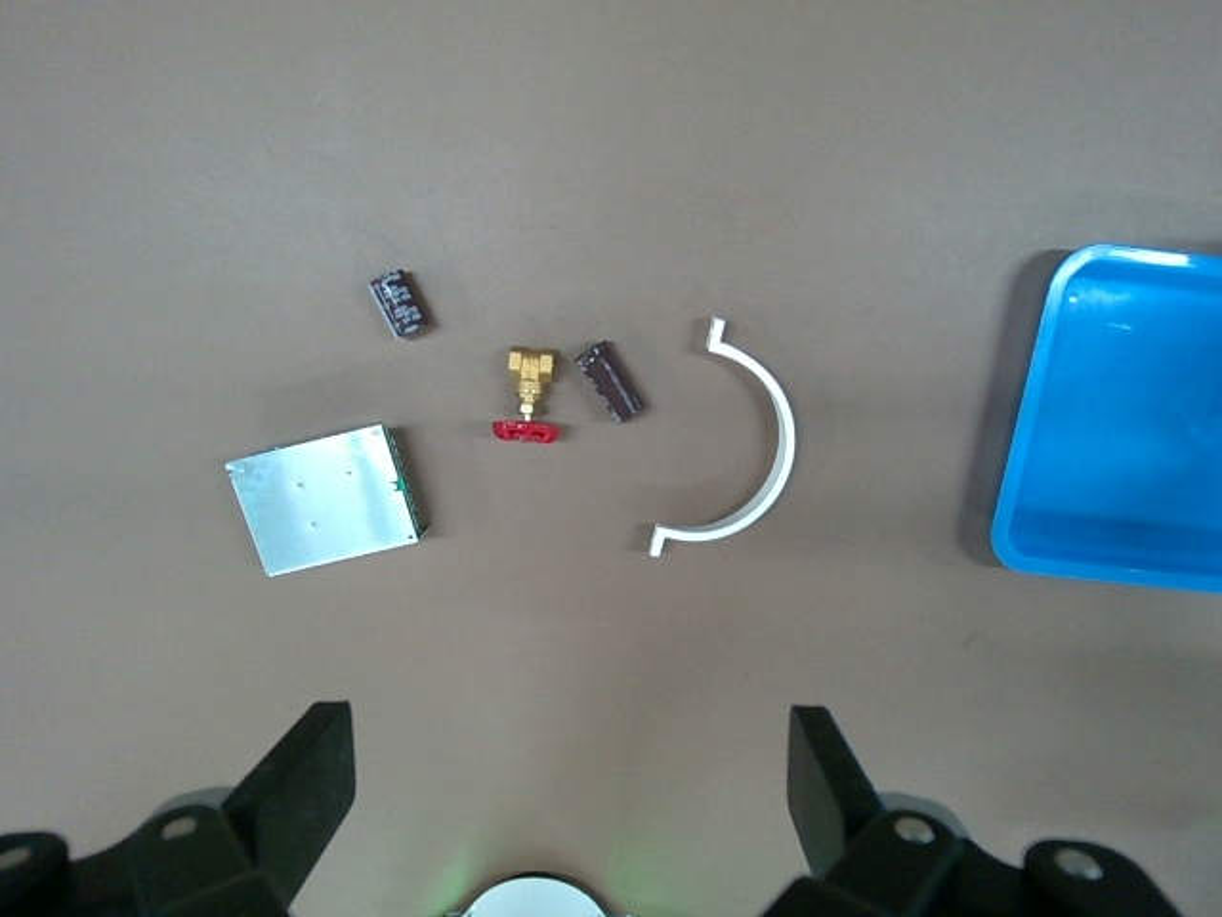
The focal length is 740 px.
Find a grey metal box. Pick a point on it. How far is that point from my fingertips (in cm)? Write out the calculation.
Where the fingertips would meet: at (570, 746), depth ≈ 16.4 cm
Grey metal box: at (323, 497), depth ≈ 58.1 cm
Forward = object depth − fingertip depth = 58.1 − 16.4 = 41.7 cm
Right of the fingertips ≈ -22.1 cm
Down from the fingertips ≈ -3.8 cm
Distance = √(forward² + right² + down²) = √(41.7² + (-22.1)² + (-3.8)²) = 47.3 cm
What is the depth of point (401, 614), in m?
0.645
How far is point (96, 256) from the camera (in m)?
0.574
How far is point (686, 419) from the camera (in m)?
0.608
